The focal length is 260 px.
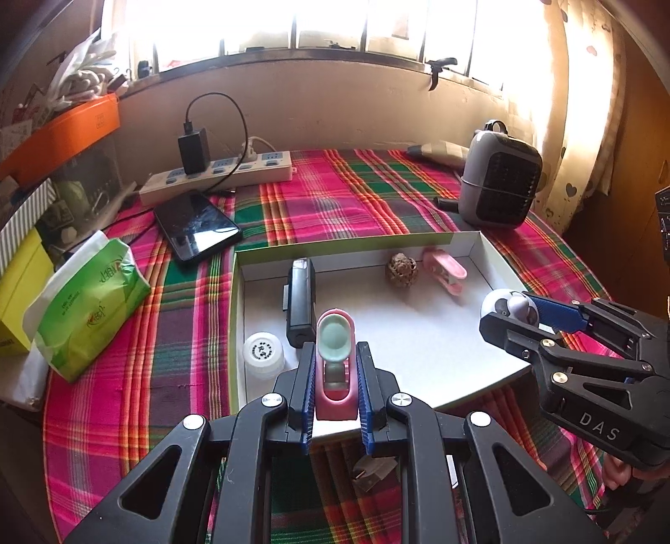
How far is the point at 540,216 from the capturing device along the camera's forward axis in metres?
0.380

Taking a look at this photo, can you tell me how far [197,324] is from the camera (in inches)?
7.45

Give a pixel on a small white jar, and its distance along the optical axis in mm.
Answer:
[263, 356], 153 mm

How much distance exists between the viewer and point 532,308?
0.422 ft

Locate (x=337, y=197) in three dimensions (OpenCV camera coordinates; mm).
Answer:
(4, -116, 330)

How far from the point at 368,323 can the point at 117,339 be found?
0.226 meters

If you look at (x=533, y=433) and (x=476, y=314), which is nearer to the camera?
(x=533, y=433)

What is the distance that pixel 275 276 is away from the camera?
0.731 feet

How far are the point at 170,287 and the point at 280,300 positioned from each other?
0.372 feet

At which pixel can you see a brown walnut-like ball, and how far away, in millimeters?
[401, 270], 208 millimeters

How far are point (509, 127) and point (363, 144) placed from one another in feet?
1.156

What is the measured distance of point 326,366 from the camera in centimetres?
10.3

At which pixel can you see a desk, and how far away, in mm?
(335, 209), 305 mm

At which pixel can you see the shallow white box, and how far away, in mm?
(461, 241), 243 mm

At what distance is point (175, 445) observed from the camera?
0.166ft

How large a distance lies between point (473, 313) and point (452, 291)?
29mm

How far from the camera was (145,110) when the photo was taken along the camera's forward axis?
1.030 ft

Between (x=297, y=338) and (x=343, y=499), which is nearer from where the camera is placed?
(x=343, y=499)

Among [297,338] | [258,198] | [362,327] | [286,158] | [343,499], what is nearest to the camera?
[343,499]

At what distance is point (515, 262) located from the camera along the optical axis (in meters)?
0.266

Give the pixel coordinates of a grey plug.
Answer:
(373, 471)

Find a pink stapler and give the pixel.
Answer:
(444,272)

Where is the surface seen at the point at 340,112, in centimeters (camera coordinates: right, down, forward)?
(1.1, -35.6, 44.9)
